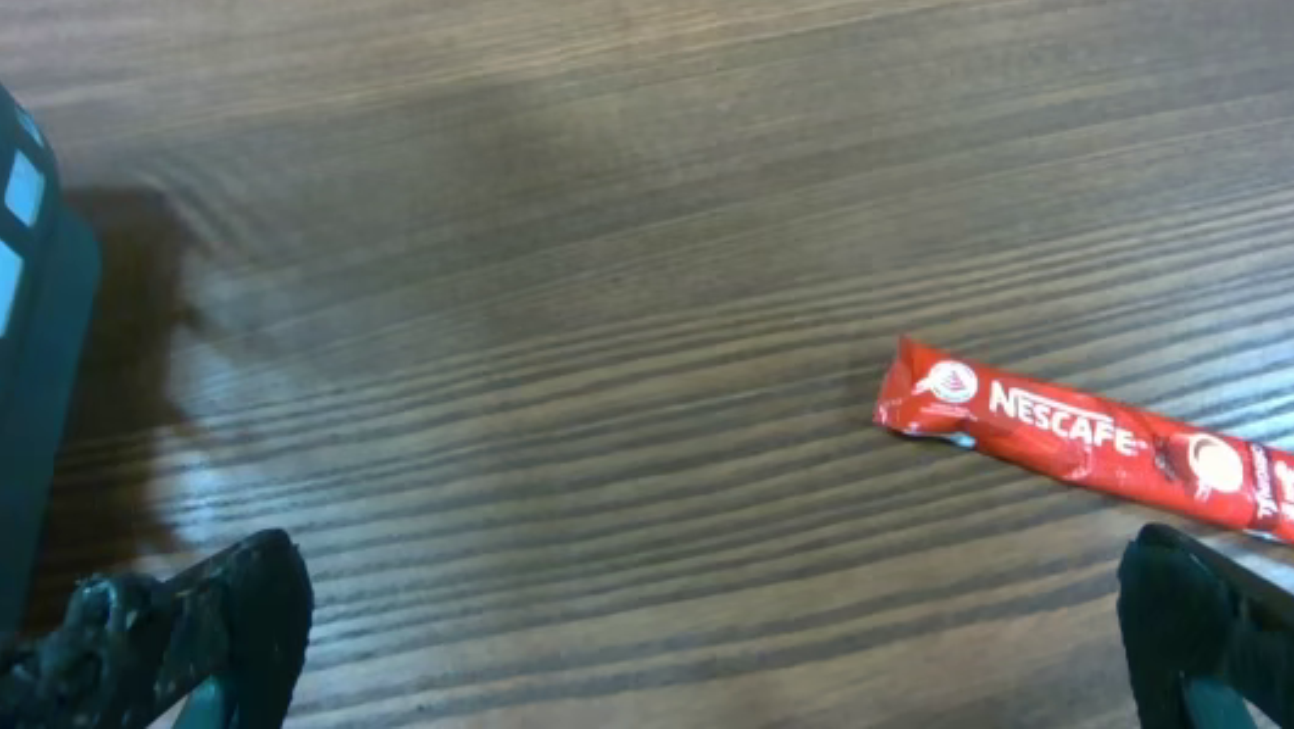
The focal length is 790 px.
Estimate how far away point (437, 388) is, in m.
0.26
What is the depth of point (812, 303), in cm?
27.4
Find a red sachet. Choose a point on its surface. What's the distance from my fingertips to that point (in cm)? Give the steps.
Where the fingertips would meet: pixel (711, 572), depth: about 9.5 cm
Red sachet: pixel (1049, 427), depth: about 24.4 cm
Ahead = object depth - fingertip depth = 24.4 - 9.5 = 14.9 cm
Right of the fingertips: about 10.3 cm
Down from the fingertips: about 0.8 cm
Distance = sqrt(ahead^2 + right^2 + down^2) = sqrt(14.9^2 + 10.3^2 + 0.8^2) = 18.1 cm
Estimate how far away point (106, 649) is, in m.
0.07
